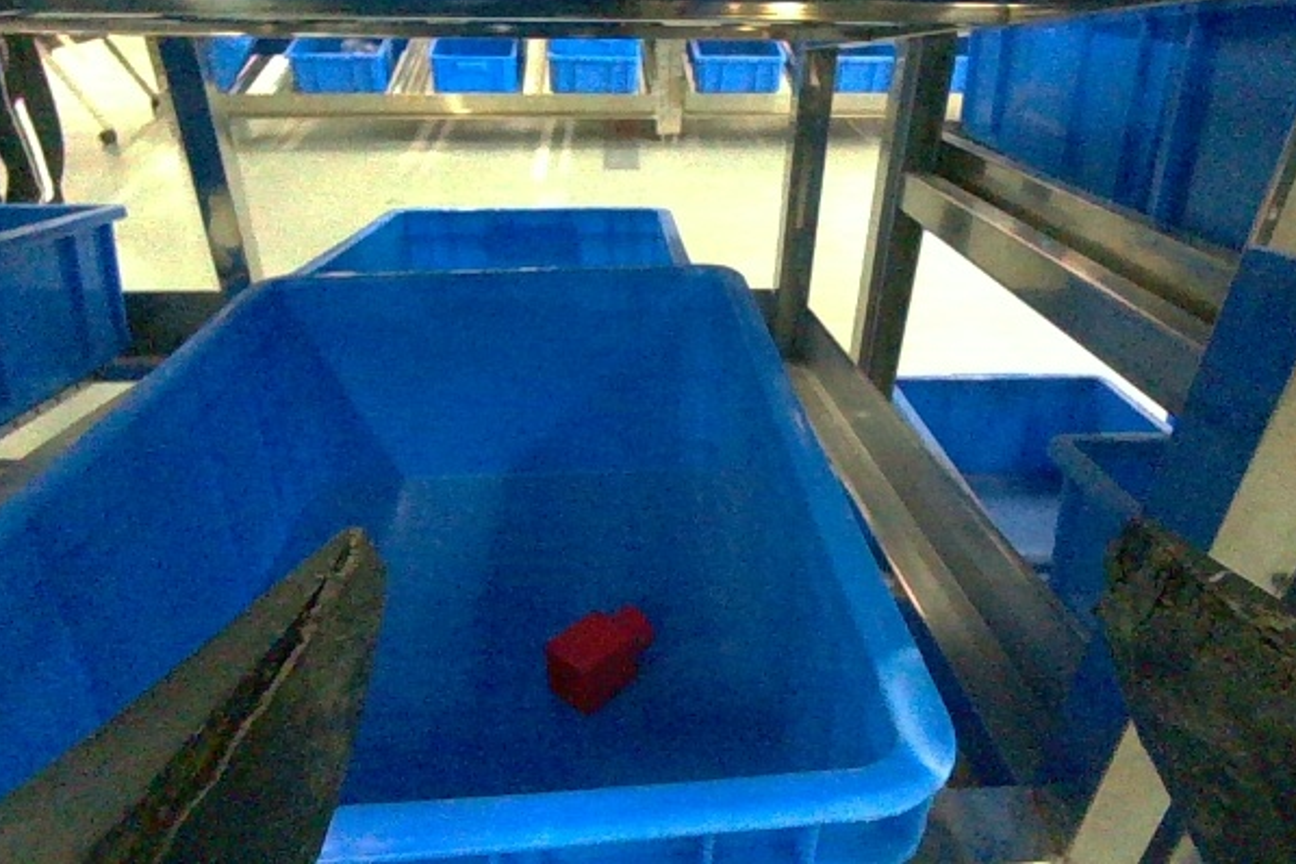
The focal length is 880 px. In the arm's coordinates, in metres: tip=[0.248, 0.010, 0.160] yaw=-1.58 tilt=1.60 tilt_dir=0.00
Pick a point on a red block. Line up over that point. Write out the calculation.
Red block: pixel (602, 656)
Spot straight below the gripper: below the image
Offset right in the image ≈ -0.041 m
Offset up in the image ≈ 0.249 m
Image right, in the arm's axes = (cos(yaw), sin(yaw)) = (cos(-1.58), sin(-1.58)) = (-0.009, -1.000)
Image up, in the arm's axes = (-sin(yaw), cos(yaw)) = (1.000, -0.009)
Move = offset right · image right + offset up · image up = -0.041 · (-0.009, -1.000) + 0.249 · (1.000, -0.009) = (0.249, 0.039) m
New position = tip + move = (0.248, 0.010) + (0.249, 0.039) = (0.497, 0.049) m
Distance to move = √(0.249² + 0.039²) = 0.252 m
Lined up to begin with (within 0.02 m)? 0.252 ≥ 0.02, so no
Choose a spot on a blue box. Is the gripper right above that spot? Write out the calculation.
Blue box: pixel (176, 517)
Spot straight below the gripper: below the image
Offset right in the image ≈ -0.260 m
Offset up in the image ≈ 0.272 m
Image right, in the arm's axes = (cos(yaw), sin(yaw)) = (cos(-1.58), sin(-1.58)) = (-0.009, -1.000)
Image up, in the arm's axes = (-sin(yaw), cos(yaw)) = (1.000, -0.009)
Move = offset right · image right + offset up · image up = -0.260 · (-0.009, -1.000) + 0.272 · (1.000, -0.009) = (0.274, 0.258) m
New position = tip + move = (0.248, 0.010) + (0.274, 0.258) = (0.522, 0.268) m
Distance to move = √(0.274² + 0.258²) = 0.376 m
Lined up (within 0.02 m)? 0.376 ≥ 0.02, so no
